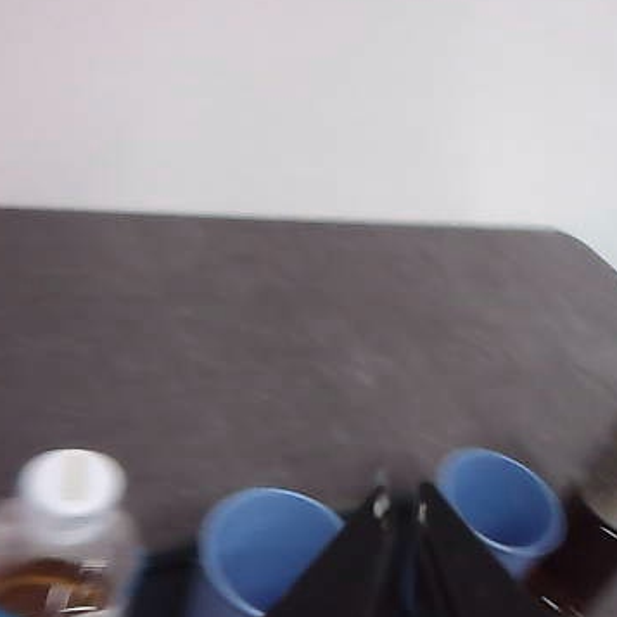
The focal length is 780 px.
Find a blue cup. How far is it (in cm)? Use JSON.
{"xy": [498, 496], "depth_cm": 54.7}
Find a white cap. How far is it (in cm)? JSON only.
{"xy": [71, 488], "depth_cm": 27.3}
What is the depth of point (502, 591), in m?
0.088
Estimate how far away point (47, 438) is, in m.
0.552
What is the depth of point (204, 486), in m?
0.569
